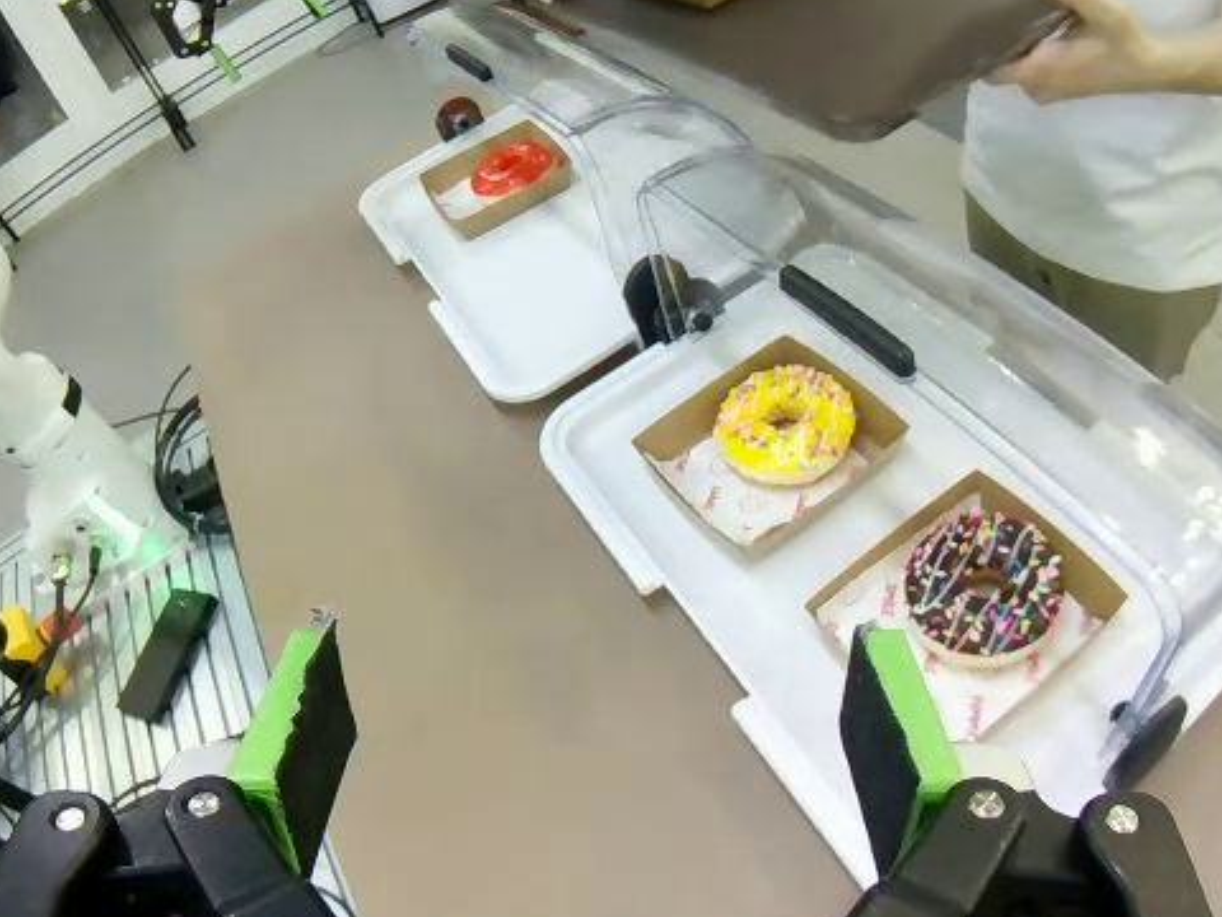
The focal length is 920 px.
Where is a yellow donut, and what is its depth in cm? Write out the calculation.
Position in the image: (785, 429)
Endpoints: (716, 425), (854, 425)
Span in pixels = 854 - 716 = 138 px
Real span ~ 9.3 cm
Depth = focal length * real span / span in pixels = 920 * 9.3 / 138 = 62.0 cm
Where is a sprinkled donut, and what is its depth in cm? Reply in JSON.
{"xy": [983, 576], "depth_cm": 47.2}
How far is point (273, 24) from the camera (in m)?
4.02
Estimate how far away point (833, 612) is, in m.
0.51
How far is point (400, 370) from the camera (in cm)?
82.6
